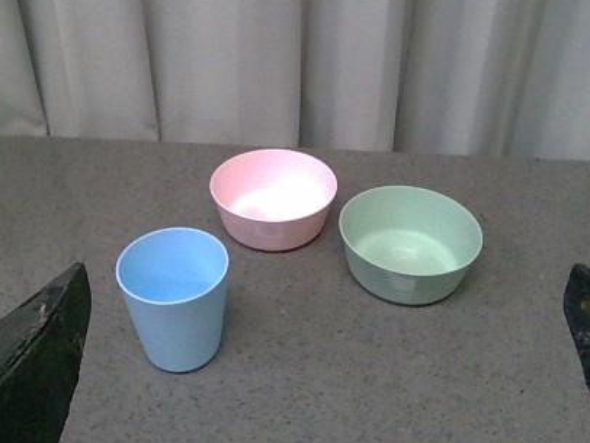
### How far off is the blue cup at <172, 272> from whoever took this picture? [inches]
17.1 in

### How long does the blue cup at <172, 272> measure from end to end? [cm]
10.1 cm

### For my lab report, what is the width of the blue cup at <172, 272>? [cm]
6.7 cm

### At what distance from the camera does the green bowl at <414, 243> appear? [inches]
21.0 in

